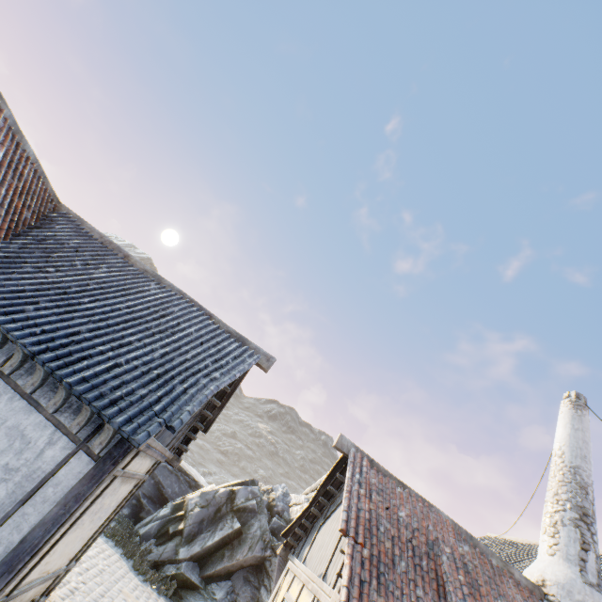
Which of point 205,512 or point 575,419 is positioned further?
point 205,512

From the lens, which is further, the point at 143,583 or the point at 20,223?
the point at 143,583

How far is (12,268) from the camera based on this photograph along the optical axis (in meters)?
5.69

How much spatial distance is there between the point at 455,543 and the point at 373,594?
336 centimetres

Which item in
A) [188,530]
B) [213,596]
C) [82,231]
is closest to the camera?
[82,231]

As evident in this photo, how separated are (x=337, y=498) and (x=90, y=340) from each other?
6874 millimetres

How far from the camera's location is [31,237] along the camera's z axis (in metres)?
6.84

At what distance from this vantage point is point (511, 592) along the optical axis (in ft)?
22.1

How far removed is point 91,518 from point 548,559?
35.0ft

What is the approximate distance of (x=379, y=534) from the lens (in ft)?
19.6

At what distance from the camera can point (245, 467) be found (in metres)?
60.2

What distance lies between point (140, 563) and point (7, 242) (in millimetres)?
11057

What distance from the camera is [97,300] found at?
621 centimetres

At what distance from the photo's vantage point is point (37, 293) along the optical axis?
5.52m

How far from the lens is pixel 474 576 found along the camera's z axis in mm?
6500

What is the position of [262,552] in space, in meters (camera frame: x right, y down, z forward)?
(-1.45, 9.59, 11.47)

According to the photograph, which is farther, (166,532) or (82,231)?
(166,532)

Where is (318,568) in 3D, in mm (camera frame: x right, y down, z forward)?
(364, 5598, 6297)

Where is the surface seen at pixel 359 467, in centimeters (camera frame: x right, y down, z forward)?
(142, 404, 728)

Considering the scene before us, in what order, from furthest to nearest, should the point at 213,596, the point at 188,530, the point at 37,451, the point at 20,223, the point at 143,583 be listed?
the point at 188,530, the point at 213,596, the point at 143,583, the point at 20,223, the point at 37,451

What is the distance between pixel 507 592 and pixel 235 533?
928 cm

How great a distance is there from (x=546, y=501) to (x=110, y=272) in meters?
13.6

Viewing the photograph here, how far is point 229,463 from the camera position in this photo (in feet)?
188
